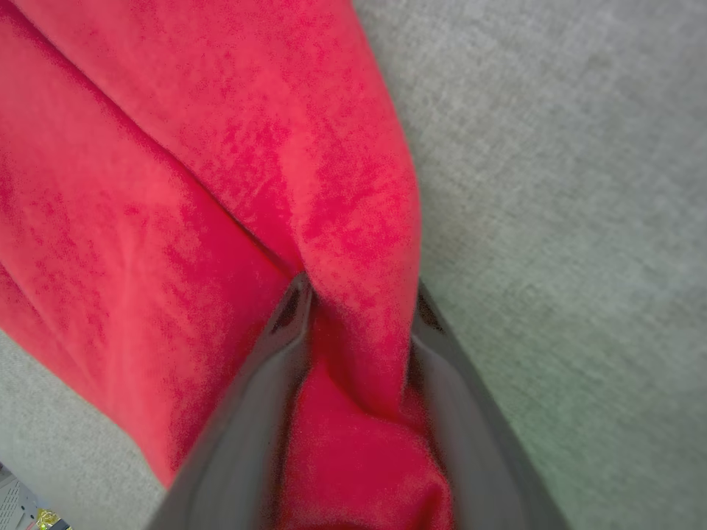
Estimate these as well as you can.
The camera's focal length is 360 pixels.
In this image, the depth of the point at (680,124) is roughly 7.4cm.
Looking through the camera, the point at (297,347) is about 8.3cm away.
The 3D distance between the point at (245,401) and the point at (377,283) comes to 3.8cm.
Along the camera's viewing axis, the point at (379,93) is 8.5cm out.
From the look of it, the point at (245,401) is 7.0cm from the camera.
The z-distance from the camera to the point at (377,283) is 8.6cm.
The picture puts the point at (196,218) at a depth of 10.6cm.
